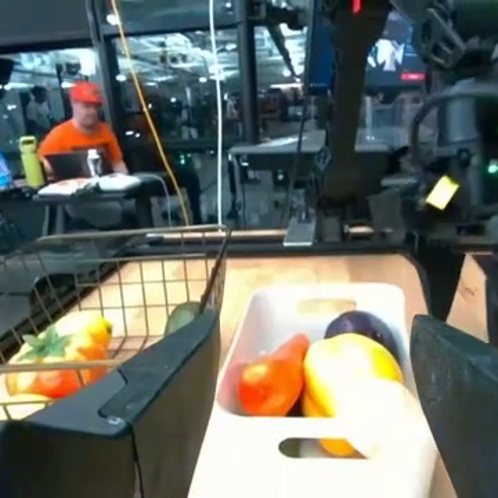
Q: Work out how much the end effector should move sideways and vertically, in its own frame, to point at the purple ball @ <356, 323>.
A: Right 5.6 cm; down 13.5 cm
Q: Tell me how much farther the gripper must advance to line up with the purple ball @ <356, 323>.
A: 25.0 cm
